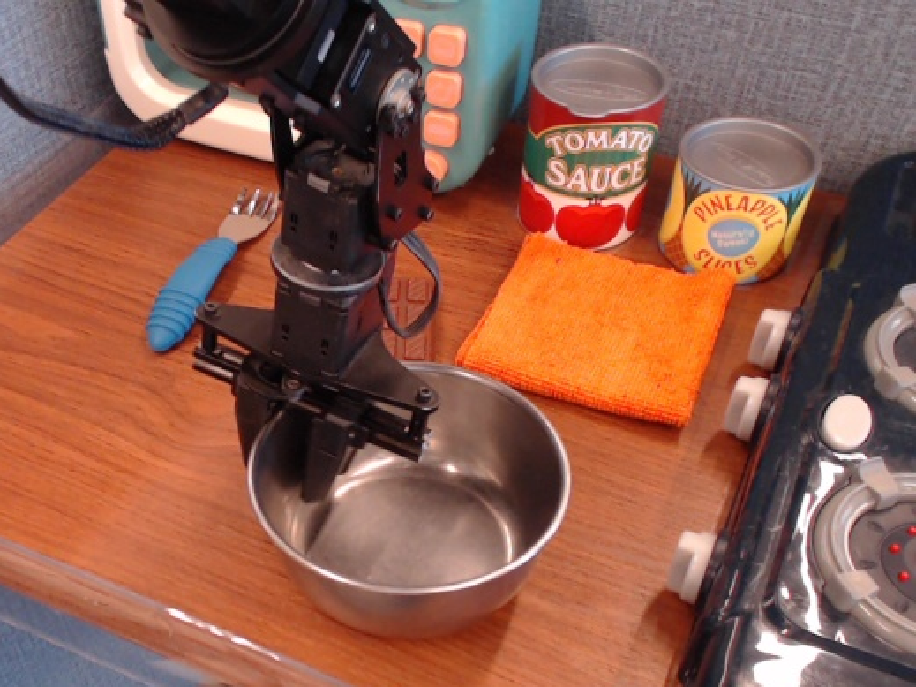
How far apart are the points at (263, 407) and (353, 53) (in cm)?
16.1
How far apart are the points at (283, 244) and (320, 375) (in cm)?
5.3
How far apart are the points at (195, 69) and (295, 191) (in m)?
0.09
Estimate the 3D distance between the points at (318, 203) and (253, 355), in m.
0.09
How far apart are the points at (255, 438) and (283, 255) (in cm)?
8.8
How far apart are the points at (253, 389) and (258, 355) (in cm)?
1.4
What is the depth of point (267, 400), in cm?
42.0
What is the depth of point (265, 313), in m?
0.42
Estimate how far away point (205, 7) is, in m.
0.24
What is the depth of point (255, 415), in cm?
42.3
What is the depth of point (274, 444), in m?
0.45
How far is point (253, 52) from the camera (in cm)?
25.6
